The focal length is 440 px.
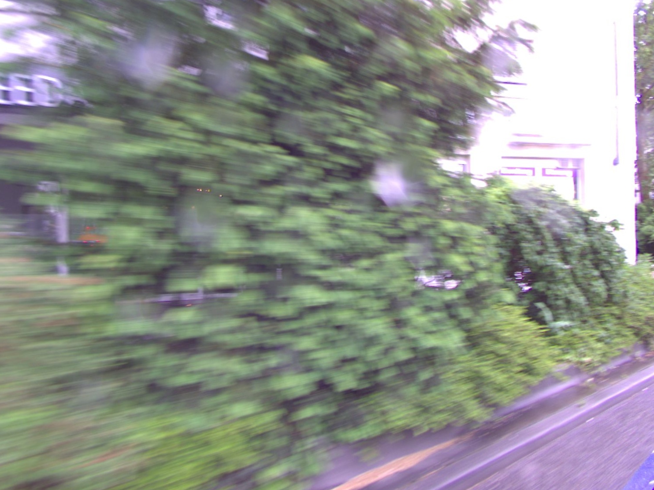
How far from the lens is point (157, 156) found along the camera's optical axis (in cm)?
210

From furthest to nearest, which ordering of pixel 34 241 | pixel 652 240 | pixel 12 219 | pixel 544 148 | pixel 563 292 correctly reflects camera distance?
pixel 652 240 → pixel 544 148 → pixel 563 292 → pixel 34 241 → pixel 12 219

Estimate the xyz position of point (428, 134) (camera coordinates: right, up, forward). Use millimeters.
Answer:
(726, 766, 3150)

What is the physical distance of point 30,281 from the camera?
193 cm

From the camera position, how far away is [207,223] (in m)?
2.12

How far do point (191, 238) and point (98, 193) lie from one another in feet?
1.55

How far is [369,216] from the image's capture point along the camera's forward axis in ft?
9.02

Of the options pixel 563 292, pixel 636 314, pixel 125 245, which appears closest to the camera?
pixel 125 245

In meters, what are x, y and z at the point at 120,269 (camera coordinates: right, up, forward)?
(-0.97, -0.11, 2.03)

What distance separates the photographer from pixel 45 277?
226 centimetres

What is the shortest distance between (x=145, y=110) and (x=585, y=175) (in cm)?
1136

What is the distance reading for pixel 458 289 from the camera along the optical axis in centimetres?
631

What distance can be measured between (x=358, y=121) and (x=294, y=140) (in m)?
0.41

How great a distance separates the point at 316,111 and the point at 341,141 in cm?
22

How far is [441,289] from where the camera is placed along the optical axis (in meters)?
9.70

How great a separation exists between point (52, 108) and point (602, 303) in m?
6.01

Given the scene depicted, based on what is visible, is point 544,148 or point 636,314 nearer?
point 636,314

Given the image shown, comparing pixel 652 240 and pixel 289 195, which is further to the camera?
pixel 652 240

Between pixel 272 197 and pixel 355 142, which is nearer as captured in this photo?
pixel 272 197

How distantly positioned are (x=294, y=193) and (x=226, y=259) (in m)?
0.61

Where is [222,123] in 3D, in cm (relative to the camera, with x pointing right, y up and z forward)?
(-53, 59, 217)

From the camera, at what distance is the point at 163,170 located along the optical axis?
7.35 ft

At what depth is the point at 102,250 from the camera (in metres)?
2.09
